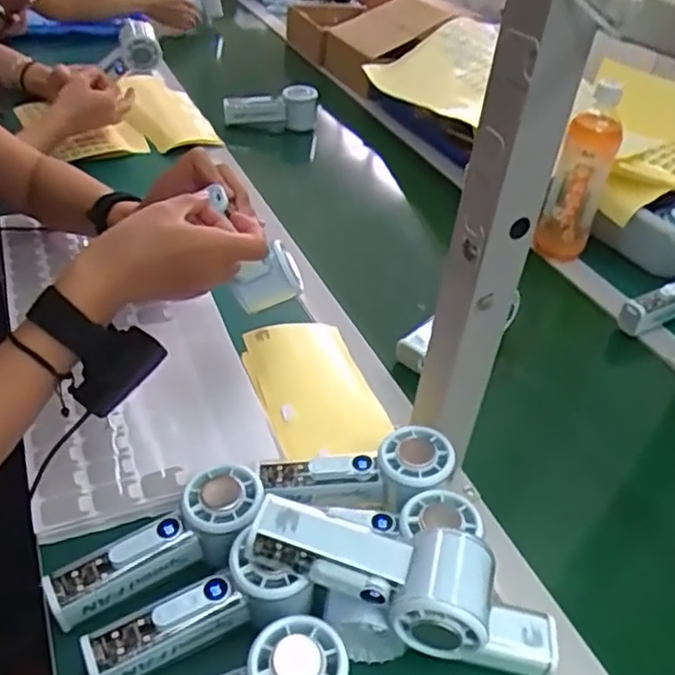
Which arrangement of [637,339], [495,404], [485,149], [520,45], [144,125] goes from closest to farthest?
[520,45] → [485,149] → [637,339] → [495,404] → [144,125]

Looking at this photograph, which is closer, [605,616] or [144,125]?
[605,616]

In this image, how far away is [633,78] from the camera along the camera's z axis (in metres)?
1.078

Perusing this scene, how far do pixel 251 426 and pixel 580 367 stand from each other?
0.576 meters

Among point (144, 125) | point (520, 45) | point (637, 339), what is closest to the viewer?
point (520, 45)

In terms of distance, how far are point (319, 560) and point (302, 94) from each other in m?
0.912

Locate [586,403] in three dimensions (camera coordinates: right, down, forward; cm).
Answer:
(36.3, 9.6, 100.8)

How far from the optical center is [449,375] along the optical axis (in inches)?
20.51

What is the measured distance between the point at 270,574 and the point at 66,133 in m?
0.818

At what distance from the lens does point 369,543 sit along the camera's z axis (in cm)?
43.2

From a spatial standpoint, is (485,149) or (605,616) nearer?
(485,149)

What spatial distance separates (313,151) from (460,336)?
81.1cm

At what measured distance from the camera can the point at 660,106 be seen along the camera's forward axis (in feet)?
3.630

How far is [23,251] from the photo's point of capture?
79.6cm

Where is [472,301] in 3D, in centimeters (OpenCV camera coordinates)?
(9.2, -2.4, 46.8)

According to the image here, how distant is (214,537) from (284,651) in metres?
0.096

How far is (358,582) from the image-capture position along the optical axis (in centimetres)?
41.6

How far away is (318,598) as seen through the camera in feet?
1.437

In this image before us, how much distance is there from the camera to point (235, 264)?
0.518m

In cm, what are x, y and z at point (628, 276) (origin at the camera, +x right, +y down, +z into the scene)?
(39.2, -8.3, 93.1)

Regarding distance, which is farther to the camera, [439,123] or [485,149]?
[439,123]

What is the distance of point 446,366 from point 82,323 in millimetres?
265

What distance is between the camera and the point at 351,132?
126.1cm
